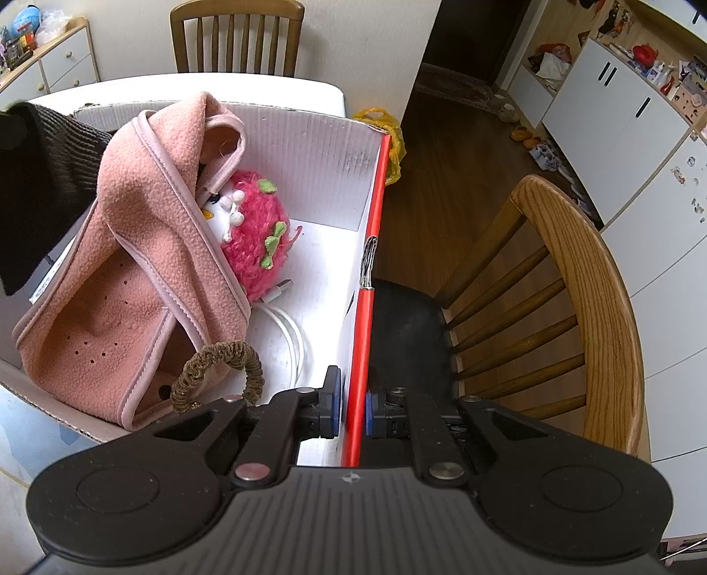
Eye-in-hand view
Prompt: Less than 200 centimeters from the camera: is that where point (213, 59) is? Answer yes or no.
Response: yes

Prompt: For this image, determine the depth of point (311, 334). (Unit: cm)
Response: 23.2

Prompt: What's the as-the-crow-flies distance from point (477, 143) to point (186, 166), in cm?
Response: 201.3

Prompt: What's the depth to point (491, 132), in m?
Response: 1.904

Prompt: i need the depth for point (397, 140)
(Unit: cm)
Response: 114.2

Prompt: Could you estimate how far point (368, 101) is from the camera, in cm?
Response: 109.0

